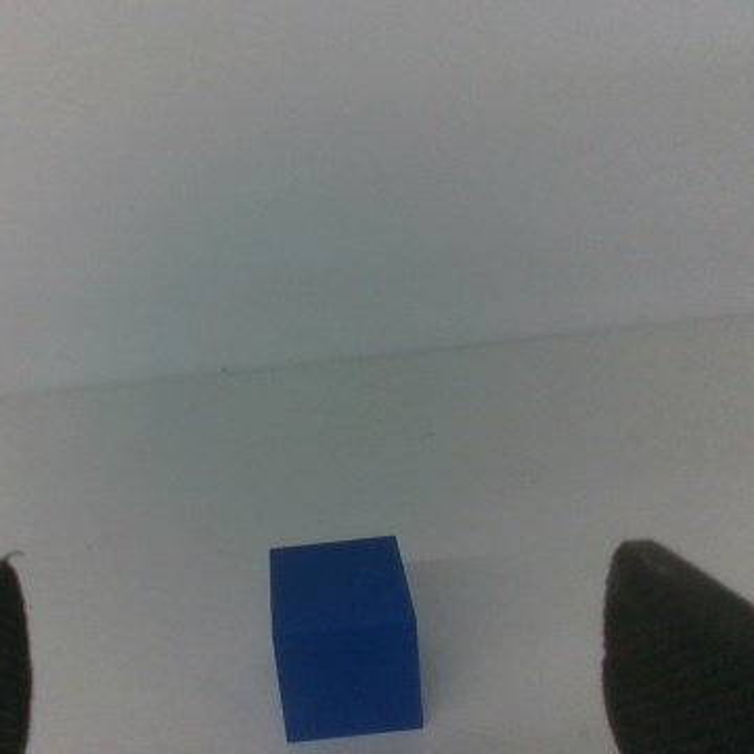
gripper translation to the blue cube (cm; use signs: + is right and up and forward): (1.5, -12.3, 17.2)
